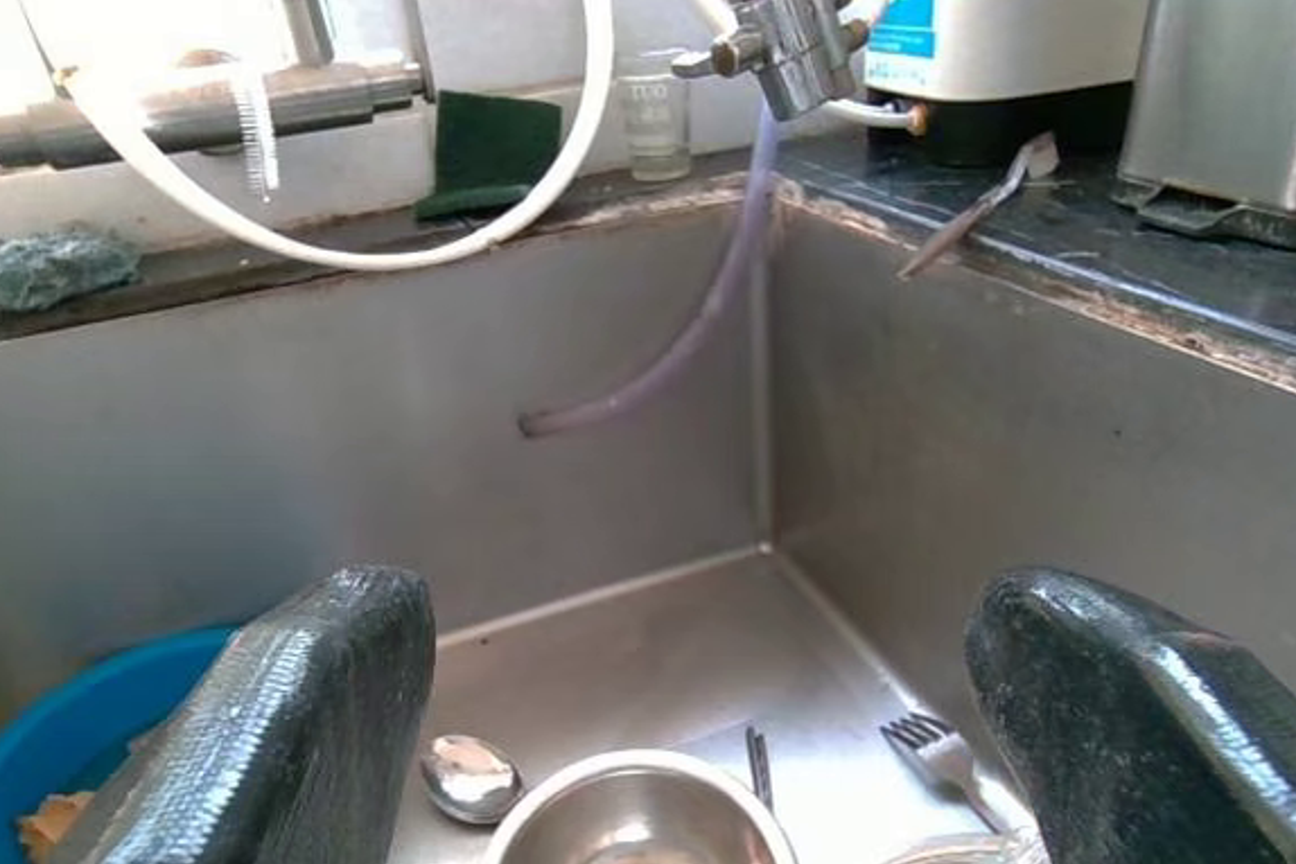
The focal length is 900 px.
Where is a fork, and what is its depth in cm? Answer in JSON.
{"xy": [935, 752], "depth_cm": 42.3}
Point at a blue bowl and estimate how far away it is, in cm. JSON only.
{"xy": [66, 741], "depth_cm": 43.0}
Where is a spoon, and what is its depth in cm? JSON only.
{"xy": [473, 781], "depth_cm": 43.7}
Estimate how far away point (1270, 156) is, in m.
0.287
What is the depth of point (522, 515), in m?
0.517
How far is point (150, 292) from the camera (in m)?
0.395
